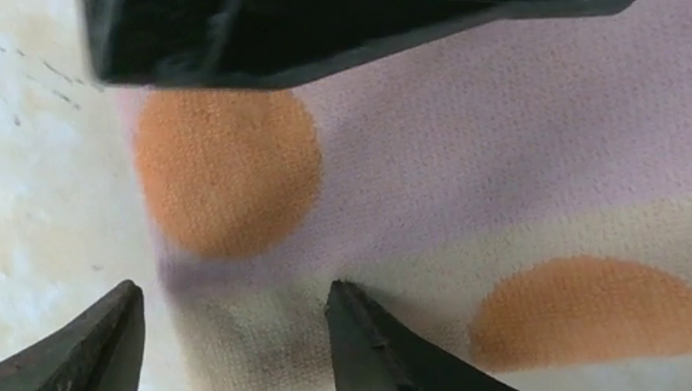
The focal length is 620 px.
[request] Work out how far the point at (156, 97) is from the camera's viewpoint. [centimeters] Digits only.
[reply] 15.6
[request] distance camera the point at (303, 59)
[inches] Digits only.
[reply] 2.8
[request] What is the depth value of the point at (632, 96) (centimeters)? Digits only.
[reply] 13.8
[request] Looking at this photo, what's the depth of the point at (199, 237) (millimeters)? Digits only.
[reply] 162
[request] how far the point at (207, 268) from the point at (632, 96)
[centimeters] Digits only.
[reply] 10.8
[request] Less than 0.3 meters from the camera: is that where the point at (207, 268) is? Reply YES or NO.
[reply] YES.
